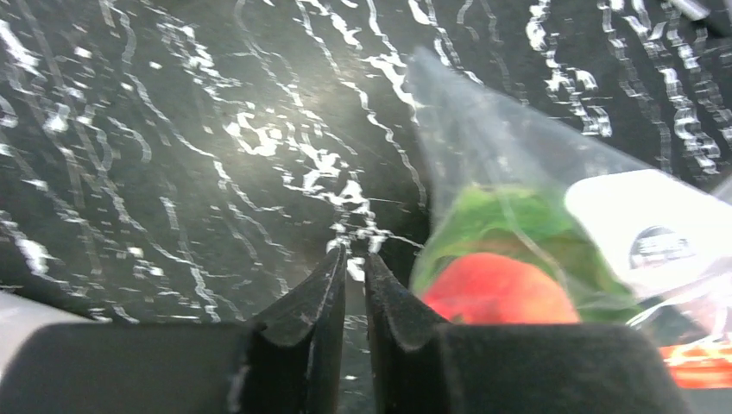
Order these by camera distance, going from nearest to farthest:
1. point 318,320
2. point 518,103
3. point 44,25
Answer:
1. point 318,320
2. point 44,25
3. point 518,103

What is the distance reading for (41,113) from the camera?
269 mm

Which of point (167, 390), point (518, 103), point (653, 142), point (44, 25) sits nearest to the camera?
point (167, 390)

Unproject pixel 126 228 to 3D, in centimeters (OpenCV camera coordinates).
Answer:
(-18.3, 1.4, 29.1)

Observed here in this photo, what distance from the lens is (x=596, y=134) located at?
0.396 meters

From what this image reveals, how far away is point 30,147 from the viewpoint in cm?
26.9

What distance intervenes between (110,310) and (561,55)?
1.559 ft

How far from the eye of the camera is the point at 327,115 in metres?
0.322

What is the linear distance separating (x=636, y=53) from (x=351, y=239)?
1.215 ft

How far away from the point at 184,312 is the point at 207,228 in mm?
73

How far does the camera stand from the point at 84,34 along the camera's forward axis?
0.888 ft

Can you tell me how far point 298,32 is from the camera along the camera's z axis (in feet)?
1.014

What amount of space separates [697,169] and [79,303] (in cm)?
65.1

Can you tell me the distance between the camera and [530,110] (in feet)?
1.223

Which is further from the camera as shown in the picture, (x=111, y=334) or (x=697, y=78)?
(x=697, y=78)

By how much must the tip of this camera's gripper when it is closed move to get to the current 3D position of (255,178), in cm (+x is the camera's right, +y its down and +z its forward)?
(-8.5, -4.6, 16.3)

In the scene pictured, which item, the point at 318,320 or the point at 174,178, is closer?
the point at 318,320

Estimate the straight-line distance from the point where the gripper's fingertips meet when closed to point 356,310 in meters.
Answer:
0.211

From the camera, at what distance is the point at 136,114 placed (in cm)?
28.5

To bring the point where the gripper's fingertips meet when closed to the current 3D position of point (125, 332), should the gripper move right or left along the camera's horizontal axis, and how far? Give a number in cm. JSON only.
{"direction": "left", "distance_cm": 1.9}

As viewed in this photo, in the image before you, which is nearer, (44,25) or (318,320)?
(318,320)

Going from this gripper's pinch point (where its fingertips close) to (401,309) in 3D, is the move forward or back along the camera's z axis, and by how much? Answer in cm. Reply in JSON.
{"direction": "back", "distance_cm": 6.2}

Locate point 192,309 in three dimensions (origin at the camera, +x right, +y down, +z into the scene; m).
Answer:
(-0.139, 0.082, 0.309)

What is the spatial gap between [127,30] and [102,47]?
22mm

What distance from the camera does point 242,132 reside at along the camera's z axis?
0.306 metres

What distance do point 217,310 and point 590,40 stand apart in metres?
0.451

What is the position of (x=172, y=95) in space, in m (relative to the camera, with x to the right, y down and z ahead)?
(-0.146, -0.090, 0.290)
